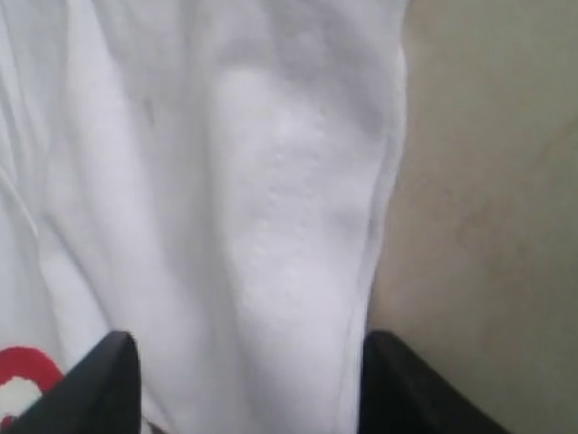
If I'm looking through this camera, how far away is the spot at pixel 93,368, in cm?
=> About 9.7 cm
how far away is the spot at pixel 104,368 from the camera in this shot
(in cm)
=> About 9.7 cm
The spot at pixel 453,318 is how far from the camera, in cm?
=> About 10.9 cm
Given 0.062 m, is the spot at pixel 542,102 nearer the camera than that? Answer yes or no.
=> No
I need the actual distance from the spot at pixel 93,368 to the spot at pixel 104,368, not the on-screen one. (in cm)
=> About 0.2 cm
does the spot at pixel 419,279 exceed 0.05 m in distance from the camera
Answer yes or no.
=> Yes
